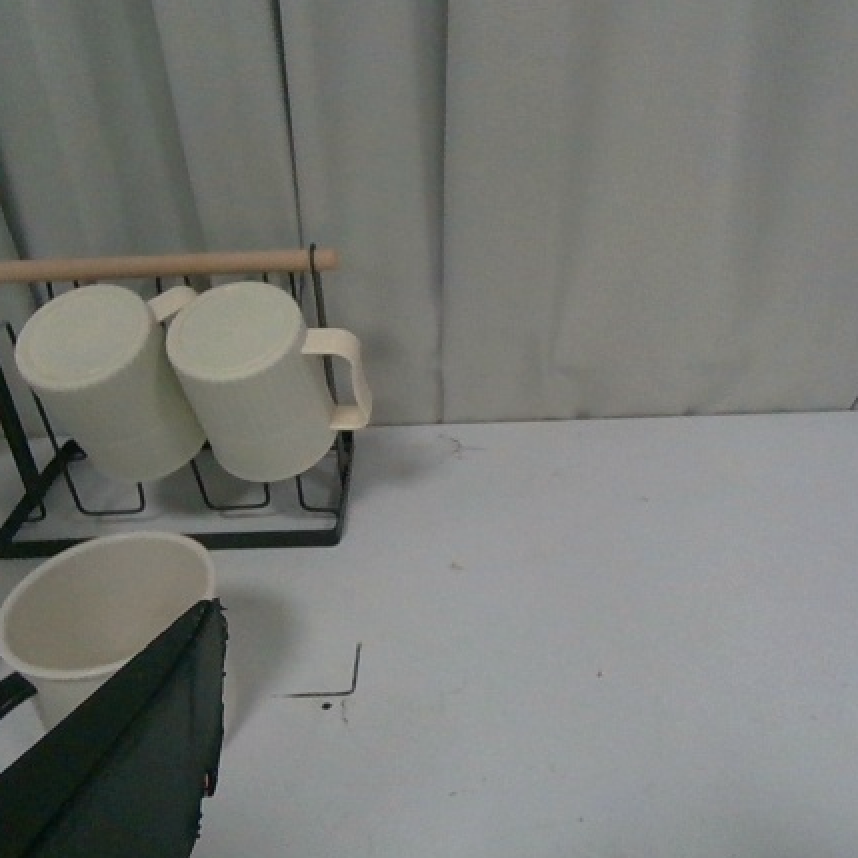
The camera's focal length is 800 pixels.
Operator: Is the small white mug at (245, 351) too wide to fit between gripper fingers that open to 210 mm?
Robot: nope
Operator: Considering only the image's vertical axis, to reach the rack at (263, 521), which way does the small white mug at (245, 351) need to move?
Robot: down
Operator: Keeping the camera still, which direction would the rack at (263, 521) have to move to be centred left-to-right in the image? Answer left or right.
Robot: right
